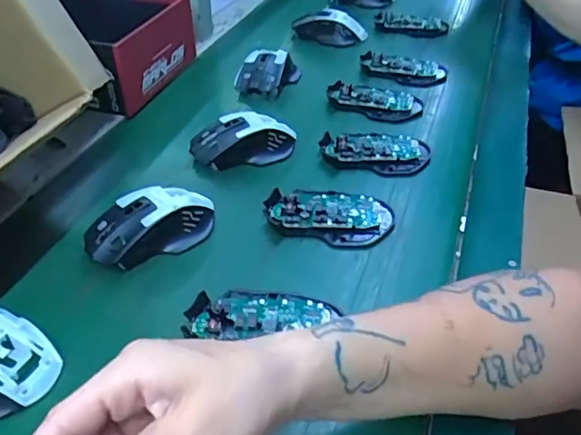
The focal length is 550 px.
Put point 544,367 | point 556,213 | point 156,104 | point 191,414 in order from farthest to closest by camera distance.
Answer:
point 556,213 → point 156,104 → point 544,367 → point 191,414

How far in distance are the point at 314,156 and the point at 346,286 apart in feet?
0.62

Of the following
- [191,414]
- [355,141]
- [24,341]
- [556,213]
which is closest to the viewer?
[191,414]

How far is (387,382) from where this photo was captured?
29.5 centimetres

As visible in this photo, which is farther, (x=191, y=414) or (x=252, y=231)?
(x=252, y=231)

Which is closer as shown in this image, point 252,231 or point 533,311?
point 533,311

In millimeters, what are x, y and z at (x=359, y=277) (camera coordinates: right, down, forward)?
(57, 50, 452)

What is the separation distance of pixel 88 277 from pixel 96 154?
19.3 cm

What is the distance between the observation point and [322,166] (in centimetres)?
57.8

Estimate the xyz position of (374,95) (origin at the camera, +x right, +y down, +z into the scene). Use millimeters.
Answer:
(104, -150, 670)

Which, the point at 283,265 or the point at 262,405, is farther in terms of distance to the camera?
the point at 283,265

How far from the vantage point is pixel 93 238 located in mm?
469

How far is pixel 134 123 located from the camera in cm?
65.2

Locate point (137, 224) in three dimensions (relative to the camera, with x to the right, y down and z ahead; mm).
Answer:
(-127, 6, 457)

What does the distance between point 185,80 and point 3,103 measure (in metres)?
0.31

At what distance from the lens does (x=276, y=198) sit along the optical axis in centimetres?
52.3

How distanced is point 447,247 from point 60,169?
391 mm

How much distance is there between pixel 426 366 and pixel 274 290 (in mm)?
164

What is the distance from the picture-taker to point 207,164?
0.56 meters

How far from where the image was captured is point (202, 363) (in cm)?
25.2

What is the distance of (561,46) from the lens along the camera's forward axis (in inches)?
36.36

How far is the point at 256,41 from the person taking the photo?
0.85 meters

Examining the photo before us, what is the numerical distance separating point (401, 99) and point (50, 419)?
548 mm
